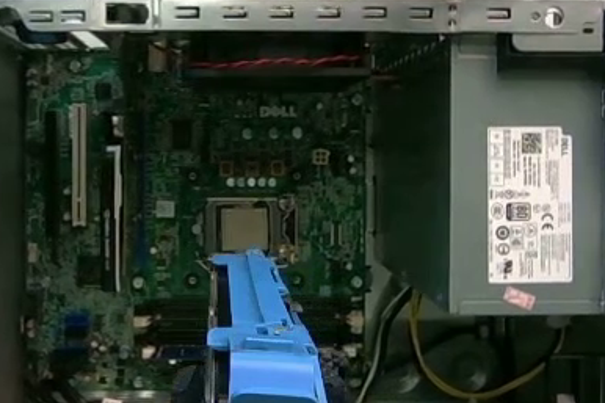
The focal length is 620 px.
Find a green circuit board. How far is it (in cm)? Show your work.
Location: (209, 170)
Endpoints: (27, 217), (364, 217)
Span in the image = 364 − 27 = 337 px
True span ≈ 24.2 cm
Distance = focal length × true span / span in the image = 620 × 24.2 / 337 = 44.5 cm
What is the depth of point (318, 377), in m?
0.123
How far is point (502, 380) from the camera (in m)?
0.451
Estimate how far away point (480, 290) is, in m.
0.306
